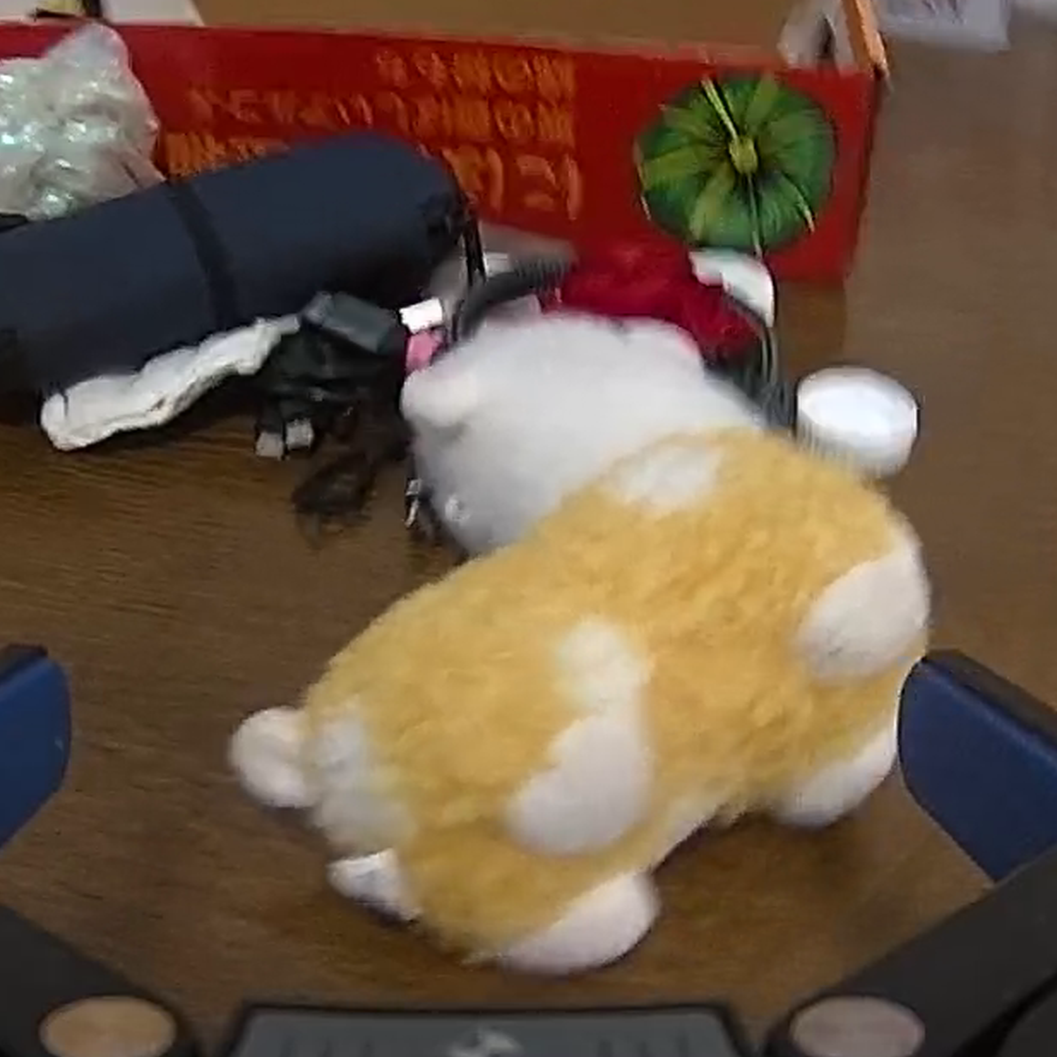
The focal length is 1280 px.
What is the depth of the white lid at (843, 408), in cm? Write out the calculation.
True span ≈ 3.2 cm
Edge pixels: (798, 386), (912, 443)
Span in pixels = sqrt((912 - 798)^2 + (443 - 386)^2) = 127 px
Depth = focal length * true span / span in pixels = 1280 * 3.2 / 127 = 32.3 cm
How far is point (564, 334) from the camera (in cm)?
25.4
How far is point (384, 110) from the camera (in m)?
0.380
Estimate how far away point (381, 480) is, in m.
0.297
